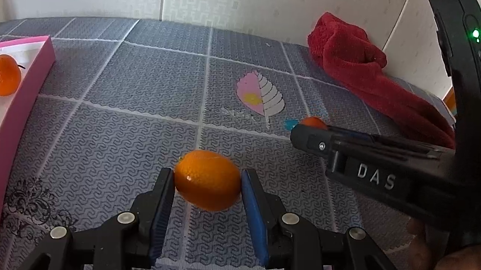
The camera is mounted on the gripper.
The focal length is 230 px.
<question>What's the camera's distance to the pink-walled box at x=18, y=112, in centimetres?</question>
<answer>13.3cm</answer>
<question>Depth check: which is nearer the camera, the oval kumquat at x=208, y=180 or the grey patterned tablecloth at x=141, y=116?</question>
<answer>the oval kumquat</answer>
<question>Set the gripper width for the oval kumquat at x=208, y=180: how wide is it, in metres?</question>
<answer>0.037m</answer>
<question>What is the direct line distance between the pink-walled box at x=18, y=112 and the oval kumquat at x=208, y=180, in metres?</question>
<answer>0.151m</answer>
